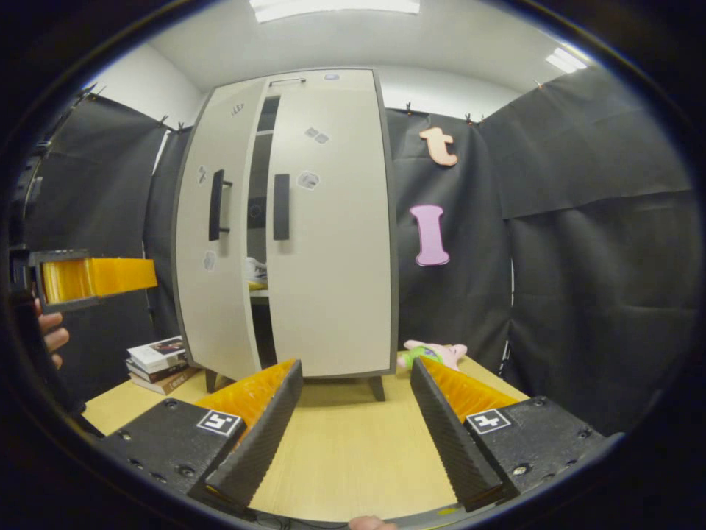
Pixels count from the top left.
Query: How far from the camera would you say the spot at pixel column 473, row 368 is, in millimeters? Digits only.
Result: 660
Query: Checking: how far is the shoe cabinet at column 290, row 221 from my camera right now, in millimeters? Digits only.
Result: 439
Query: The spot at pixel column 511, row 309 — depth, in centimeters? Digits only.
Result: 99.8
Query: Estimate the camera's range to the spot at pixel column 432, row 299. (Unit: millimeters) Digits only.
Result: 1013
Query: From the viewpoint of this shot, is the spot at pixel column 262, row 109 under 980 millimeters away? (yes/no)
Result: yes
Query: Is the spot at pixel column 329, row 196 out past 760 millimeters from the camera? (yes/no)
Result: no
